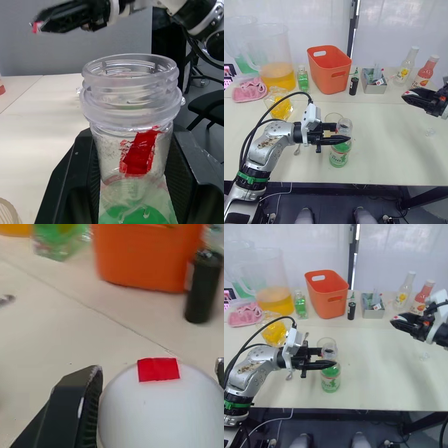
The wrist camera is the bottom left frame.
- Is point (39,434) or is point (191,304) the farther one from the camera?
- point (191,304)
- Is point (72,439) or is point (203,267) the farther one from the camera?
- point (203,267)
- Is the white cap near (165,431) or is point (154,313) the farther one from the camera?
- point (154,313)
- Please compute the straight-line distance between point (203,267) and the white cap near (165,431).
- 12.8in
